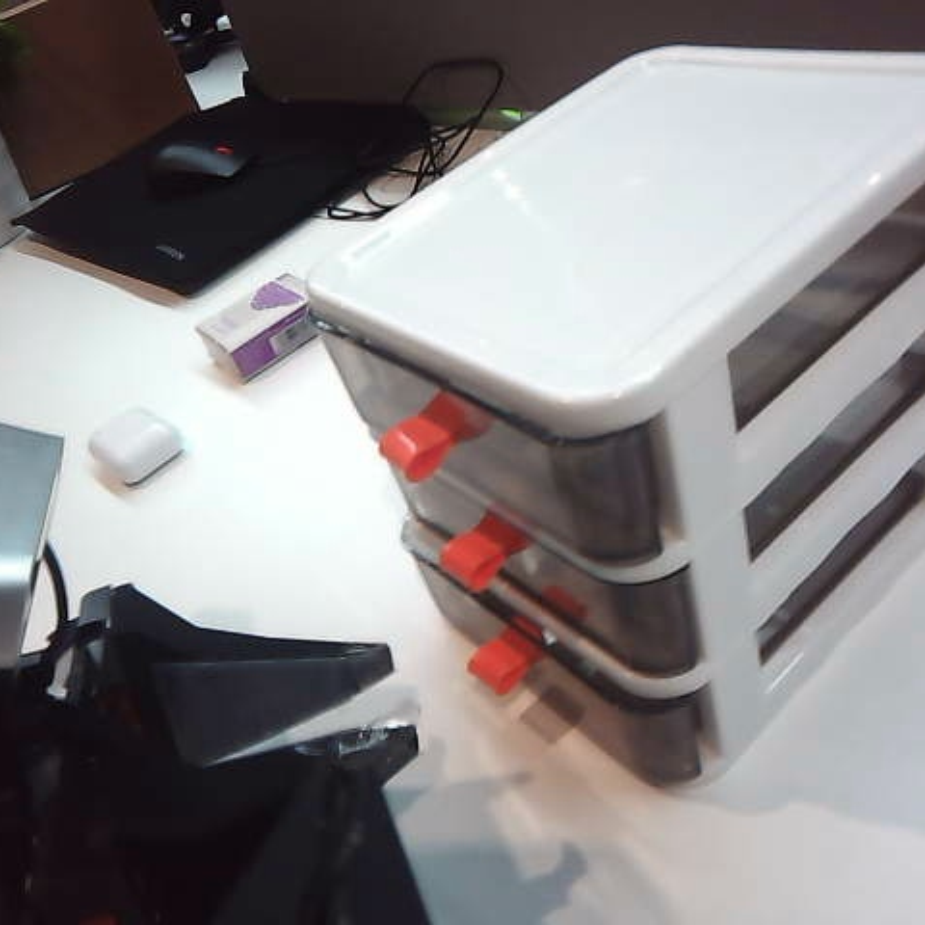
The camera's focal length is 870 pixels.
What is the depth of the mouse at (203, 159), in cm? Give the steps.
Actual span: about 8.9 cm
Edge pixels: (153, 158), (247, 161)
Span in the image = sqrt((247 - 153)^2 + (161 - 158)^2) = 94 px
Distance = focal length * actual span / span in the image = 870 * 8.9 / 94 = 82.4 cm
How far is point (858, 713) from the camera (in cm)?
28.2
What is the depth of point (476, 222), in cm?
26.9
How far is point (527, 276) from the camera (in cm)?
23.9
